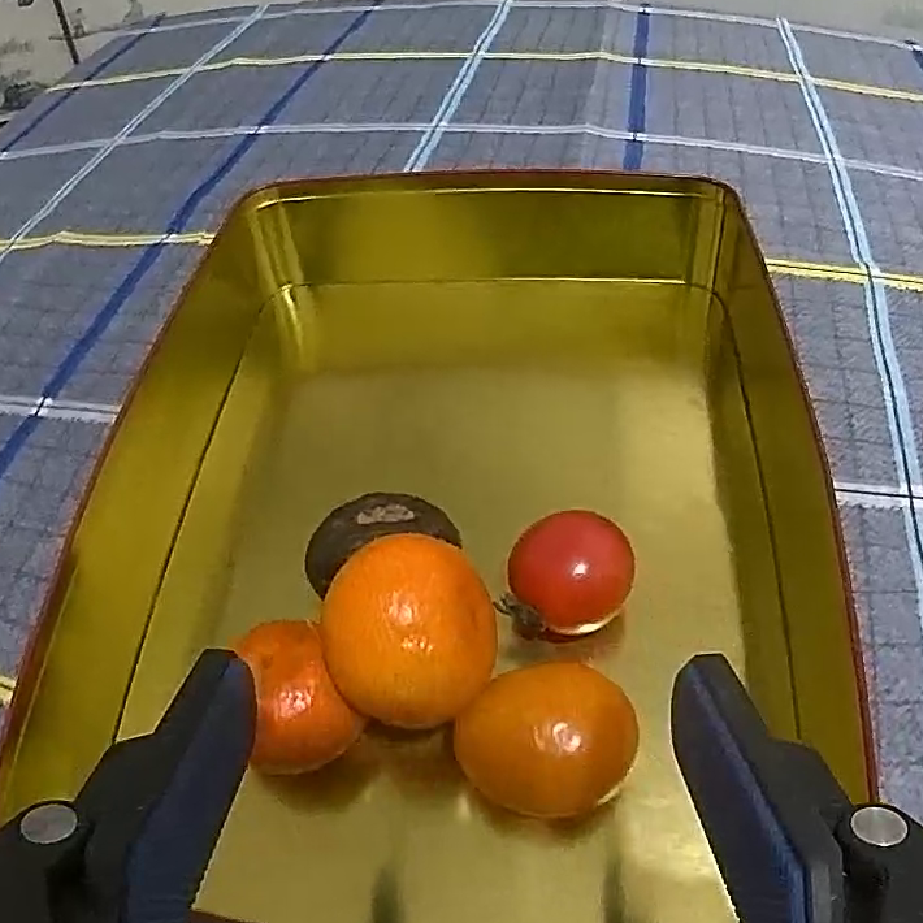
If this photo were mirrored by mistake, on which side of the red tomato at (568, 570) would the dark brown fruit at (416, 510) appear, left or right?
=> right
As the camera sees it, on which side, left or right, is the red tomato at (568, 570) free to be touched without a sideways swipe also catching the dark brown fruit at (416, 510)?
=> right
